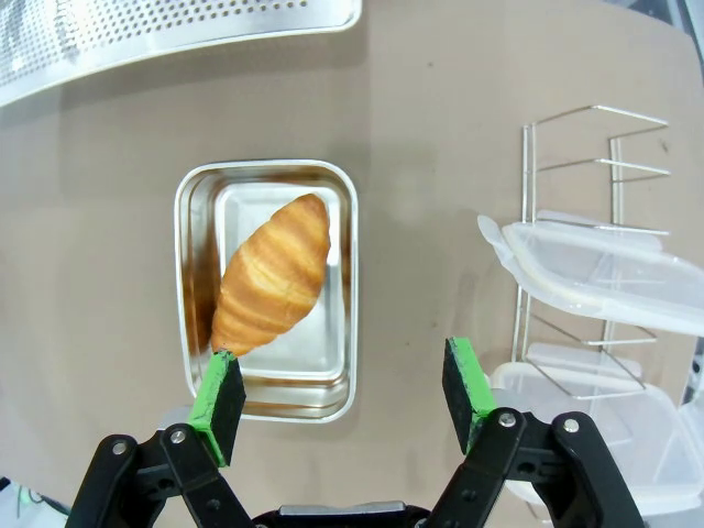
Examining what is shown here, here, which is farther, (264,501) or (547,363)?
(264,501)

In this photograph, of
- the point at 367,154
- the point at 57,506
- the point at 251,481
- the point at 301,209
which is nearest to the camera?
the point at 301,209

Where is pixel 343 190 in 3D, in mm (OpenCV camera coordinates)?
(-10, -62, 306)

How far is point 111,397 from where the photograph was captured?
349 mm

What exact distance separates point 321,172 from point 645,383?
14.29 inches

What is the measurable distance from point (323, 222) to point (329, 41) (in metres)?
0.163

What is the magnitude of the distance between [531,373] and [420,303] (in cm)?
11.1

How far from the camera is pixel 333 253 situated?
0.317m

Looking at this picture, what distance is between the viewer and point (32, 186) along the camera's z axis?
0.337 meters

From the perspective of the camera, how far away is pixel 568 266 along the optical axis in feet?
0.978

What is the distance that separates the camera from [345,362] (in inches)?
12.93

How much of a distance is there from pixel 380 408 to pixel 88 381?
1.011ft

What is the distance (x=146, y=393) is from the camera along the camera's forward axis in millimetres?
345

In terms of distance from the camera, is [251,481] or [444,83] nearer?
[444,83]

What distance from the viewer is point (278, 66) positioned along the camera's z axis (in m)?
0.306

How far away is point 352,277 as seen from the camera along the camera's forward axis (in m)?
0.305

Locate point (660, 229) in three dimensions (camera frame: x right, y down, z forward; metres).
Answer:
(0.285, -0.039, 0.297)

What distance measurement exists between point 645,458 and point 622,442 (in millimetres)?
57

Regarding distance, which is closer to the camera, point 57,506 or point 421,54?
point 421,54

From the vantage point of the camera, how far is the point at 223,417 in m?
0.109

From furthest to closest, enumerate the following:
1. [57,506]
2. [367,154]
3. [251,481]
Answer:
[57,506] → [251,481] → [367,154]

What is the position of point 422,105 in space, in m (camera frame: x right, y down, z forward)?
(0.054, -0.134, 0.302)

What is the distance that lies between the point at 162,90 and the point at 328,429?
13.60 inches
